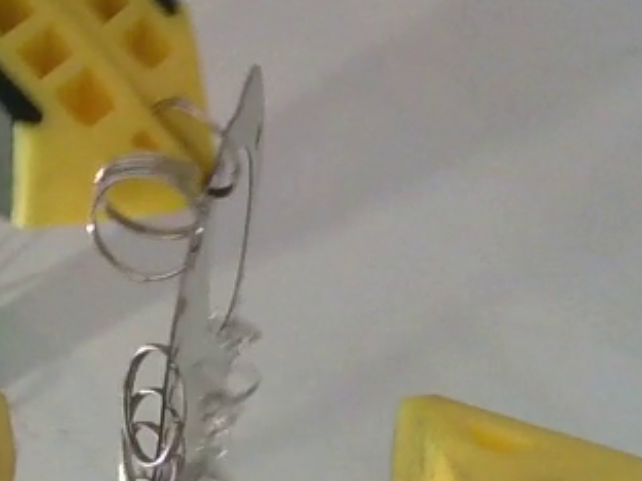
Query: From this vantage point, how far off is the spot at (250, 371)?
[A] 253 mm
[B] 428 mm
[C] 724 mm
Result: B
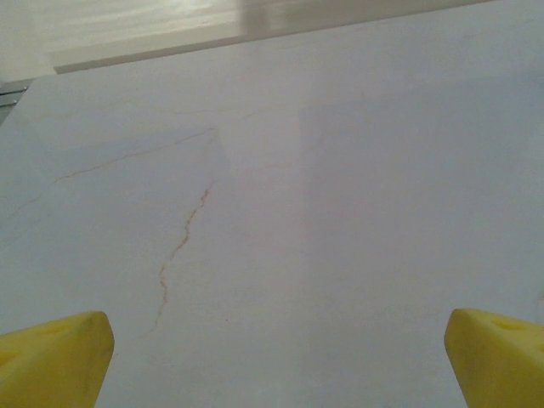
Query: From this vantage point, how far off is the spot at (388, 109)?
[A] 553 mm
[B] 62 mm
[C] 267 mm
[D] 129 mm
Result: C
